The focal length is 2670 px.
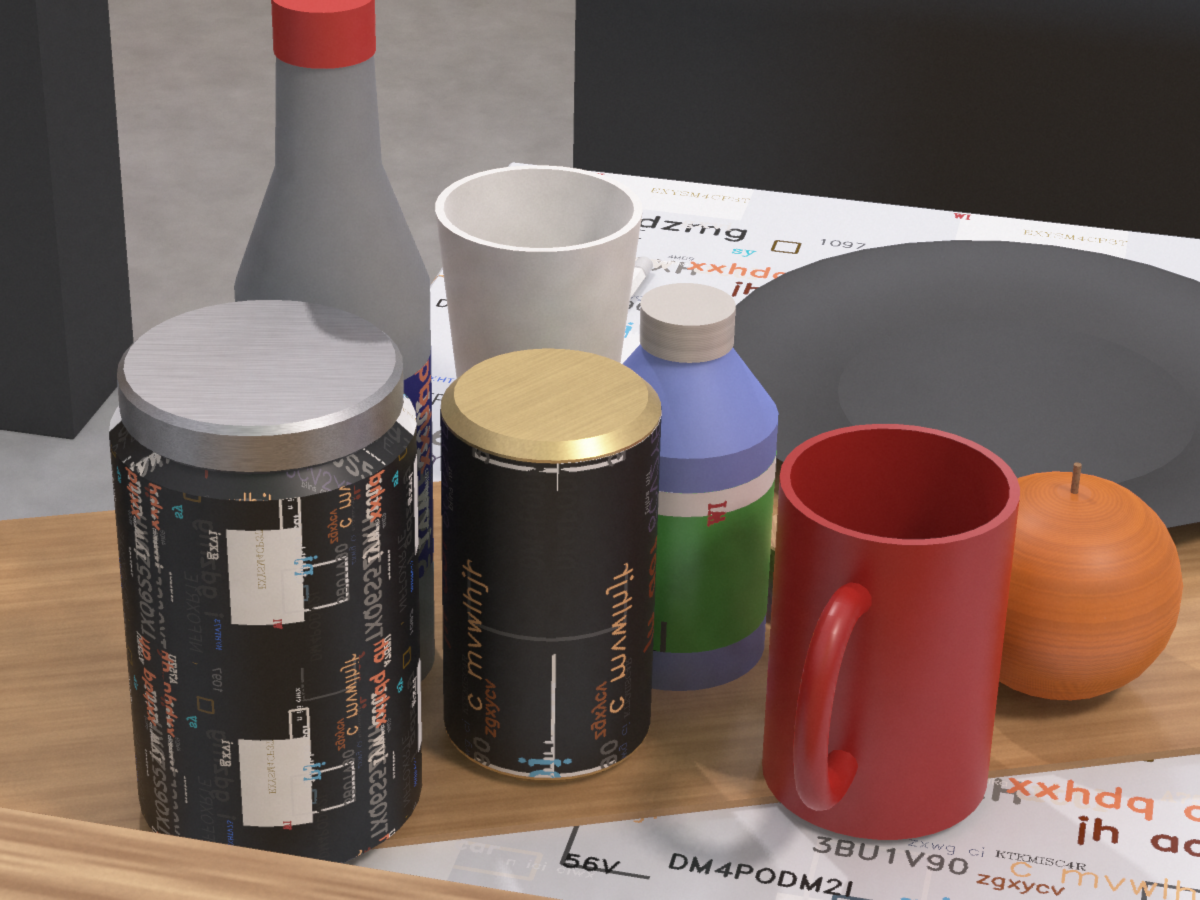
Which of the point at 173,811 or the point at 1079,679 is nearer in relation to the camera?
the point at 173,811

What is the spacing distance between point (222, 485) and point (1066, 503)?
0.281 m

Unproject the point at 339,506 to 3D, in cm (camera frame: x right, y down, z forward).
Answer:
(-7.1, 1.5, 72.6)

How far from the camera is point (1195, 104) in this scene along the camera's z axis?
1.348 m

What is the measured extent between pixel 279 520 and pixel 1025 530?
252 mm

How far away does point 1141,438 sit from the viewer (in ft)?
3.347

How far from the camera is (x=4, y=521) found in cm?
95.9

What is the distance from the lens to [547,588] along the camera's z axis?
790mm

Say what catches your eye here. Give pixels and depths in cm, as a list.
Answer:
- plate [993,357]: 107.6 cm
- bottle [707,489]: 83.8 cm

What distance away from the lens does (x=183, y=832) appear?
78.2 centimetres

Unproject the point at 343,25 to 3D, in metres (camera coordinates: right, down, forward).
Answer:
(-0.074, -0.122, 0.765)

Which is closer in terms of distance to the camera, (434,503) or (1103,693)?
(1103,693)

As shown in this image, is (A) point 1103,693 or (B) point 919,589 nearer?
(B) point 919,589

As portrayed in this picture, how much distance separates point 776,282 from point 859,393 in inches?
3.11

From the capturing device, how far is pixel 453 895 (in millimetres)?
360

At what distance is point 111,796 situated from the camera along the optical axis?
0.820 metres

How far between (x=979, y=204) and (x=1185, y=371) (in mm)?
351

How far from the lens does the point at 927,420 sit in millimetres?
1029
